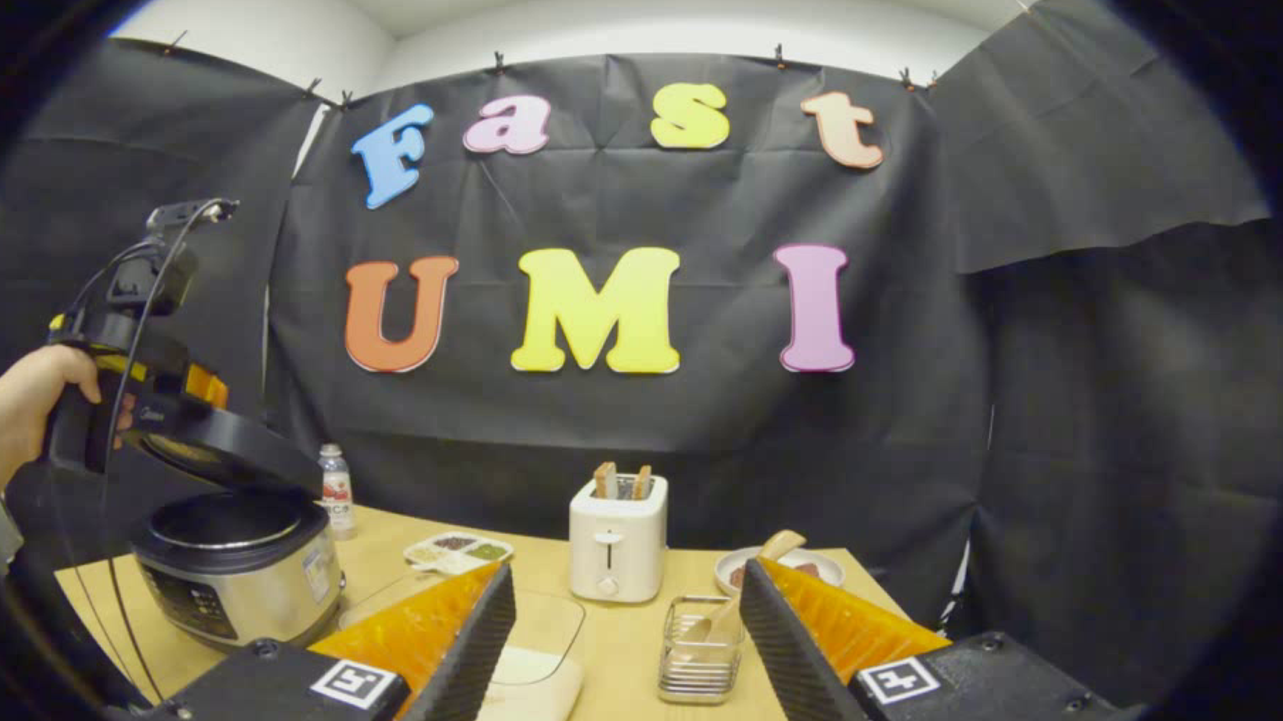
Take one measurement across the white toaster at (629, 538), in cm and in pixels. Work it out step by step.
Real size ~ 12.4 cm
Edges: (569, 536), (664, 540)
Size in pixels = sqrt((664 - 569)**2 + (540 - 536)**2) = 95 px
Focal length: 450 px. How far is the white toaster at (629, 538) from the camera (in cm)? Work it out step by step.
Distance = focal length * real size / size in pixels = 450 * 12.4 / 95 = 58.7 cm
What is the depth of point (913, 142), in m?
0.77
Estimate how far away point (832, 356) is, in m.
0.82
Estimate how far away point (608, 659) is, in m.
0.41
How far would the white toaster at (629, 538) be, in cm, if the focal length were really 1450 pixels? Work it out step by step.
Distance = focal length * real size / size in pixels = 1450 * 12.4 / 95 = 189.3 cm
